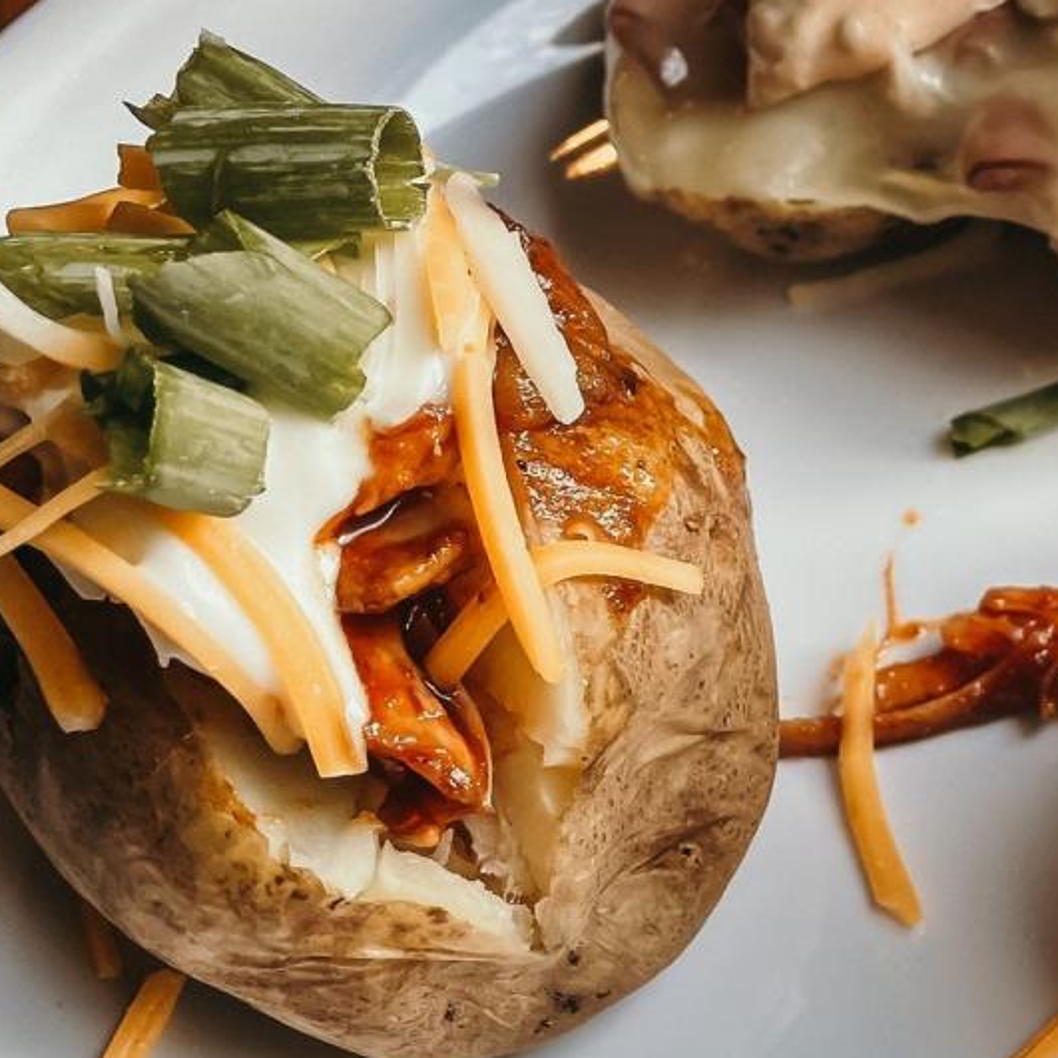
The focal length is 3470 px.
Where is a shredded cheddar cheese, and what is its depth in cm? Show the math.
Location: (485, 441)
Opposite edges: (431, 188), (544, 678)
Span in pixels = √((544 − 431)² + (678 − 188)²) = 503 px
Physical span ≈ 4.7 cm
Distance from the camera = focal length × physical span ÷ span in pixels = 3470 × 4.7 ÷ 503 = 32.4 cm
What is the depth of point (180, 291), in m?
0.310
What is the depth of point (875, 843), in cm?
36.5
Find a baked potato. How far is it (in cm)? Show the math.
Location: (373, 540)
Opposite edges: (32, 220), (656, 971)
Span in pixels = √((656 − 32)² + (971 − 220)²) = 976 px
Physical span ≈ 9.1 cm
Distance from the camera = focal length × physical span ÷ span in pixels = 3470 × 9.1 ÷ 976 = 32.4 cm
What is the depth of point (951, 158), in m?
0.405
